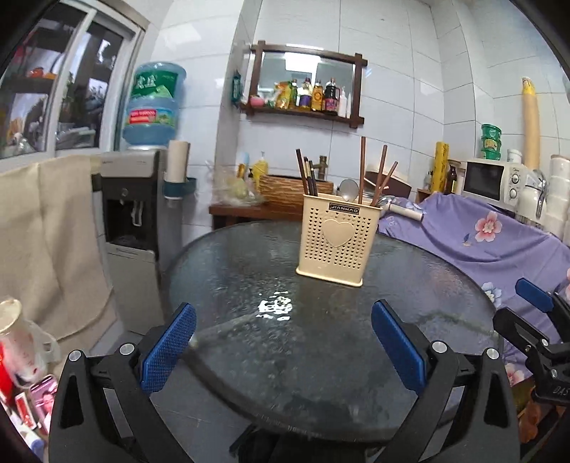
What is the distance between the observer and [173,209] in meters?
0.91

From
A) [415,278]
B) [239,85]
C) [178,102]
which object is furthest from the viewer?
[239,85]

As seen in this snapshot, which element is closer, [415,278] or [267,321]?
[267,321]

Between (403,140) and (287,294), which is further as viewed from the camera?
(403,140)

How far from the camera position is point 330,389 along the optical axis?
0.18 metres

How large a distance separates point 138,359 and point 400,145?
1.63 meters

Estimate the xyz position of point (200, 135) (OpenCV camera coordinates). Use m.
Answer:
(-0.400, -0.494, 0.897)

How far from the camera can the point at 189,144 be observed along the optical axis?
745 mm

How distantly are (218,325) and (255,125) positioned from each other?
1292mm

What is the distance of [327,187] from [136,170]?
0.85m

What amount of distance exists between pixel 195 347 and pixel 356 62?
64.74 inches

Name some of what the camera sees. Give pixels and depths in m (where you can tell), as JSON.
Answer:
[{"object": "holder", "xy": [337, 242], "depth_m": 0.384}, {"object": "glass table", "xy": [278, 306]}]

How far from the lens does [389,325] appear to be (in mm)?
87

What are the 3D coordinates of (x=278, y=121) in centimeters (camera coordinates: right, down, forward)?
(-4.3, -74.7, 123.7)

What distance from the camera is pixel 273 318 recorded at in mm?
293

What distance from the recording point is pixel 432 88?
1071 mm

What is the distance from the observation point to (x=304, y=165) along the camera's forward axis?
0.43 metres

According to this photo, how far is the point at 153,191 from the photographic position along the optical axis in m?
0.72
